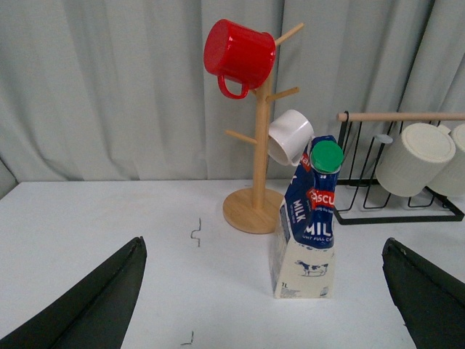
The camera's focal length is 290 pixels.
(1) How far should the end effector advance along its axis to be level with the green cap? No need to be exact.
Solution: 173 mm.
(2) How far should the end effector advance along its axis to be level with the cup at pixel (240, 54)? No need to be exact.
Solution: 287 mm.
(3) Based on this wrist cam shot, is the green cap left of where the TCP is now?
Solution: No.
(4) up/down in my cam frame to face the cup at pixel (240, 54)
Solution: Up.
